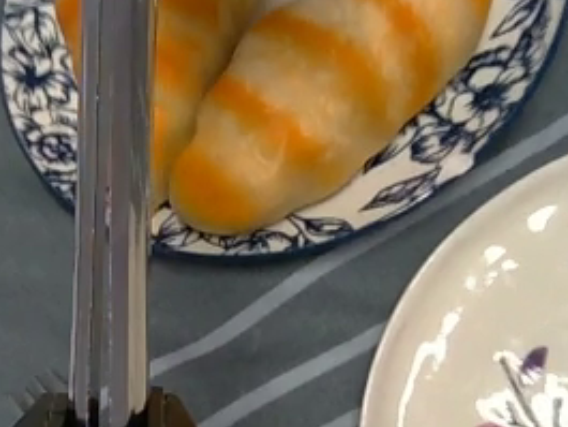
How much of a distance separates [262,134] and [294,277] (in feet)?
0.17

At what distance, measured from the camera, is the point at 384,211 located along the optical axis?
0.931 feet

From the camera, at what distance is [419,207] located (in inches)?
11.71

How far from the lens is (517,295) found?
0.28m

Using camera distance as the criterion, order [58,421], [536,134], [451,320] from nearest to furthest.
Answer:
[58,421]
[451,320]
[536,134]

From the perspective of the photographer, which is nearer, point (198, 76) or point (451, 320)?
point (451, 320)

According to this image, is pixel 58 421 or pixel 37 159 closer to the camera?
pixel 58 421

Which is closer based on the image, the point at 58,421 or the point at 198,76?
the point at 58,421

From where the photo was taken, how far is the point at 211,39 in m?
0.30

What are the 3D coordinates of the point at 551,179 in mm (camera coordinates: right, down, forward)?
(83, -10, 284)

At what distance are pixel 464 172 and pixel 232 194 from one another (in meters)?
0.07

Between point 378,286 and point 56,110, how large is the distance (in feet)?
0.48

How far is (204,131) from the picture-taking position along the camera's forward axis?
0.948ft

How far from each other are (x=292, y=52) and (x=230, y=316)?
9.2cm

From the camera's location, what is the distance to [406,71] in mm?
287

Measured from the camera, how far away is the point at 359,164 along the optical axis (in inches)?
11.56

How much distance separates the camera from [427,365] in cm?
27.6

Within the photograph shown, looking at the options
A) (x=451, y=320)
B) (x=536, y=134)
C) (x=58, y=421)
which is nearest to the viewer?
(x=58, y=421)

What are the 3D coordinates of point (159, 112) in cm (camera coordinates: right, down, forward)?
(-4.4, -3.5, 29.8)

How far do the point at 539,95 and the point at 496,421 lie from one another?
11.2 cm

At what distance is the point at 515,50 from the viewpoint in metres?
0.30

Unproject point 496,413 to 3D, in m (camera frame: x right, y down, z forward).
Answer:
(0.065, 0.062, 0.267)

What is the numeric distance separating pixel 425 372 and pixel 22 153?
0.559 feet
